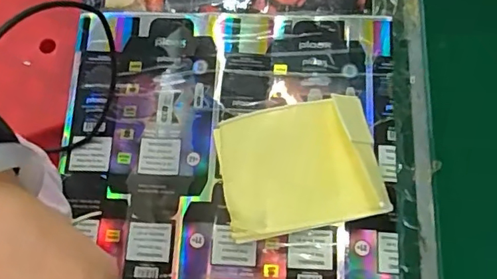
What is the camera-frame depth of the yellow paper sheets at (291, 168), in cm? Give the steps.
Edges: (222, 186), (374, 154)
Actual size across the line of sight: about 14.1 cm
Size in the image = sqrt((374 - 222)^2 + (186 - 154)^2) = 155 px
Focal length: about 510 px
Depth = focal length * actual size / size in the image = 510 * 14.1 / 155 = 46.4 cm
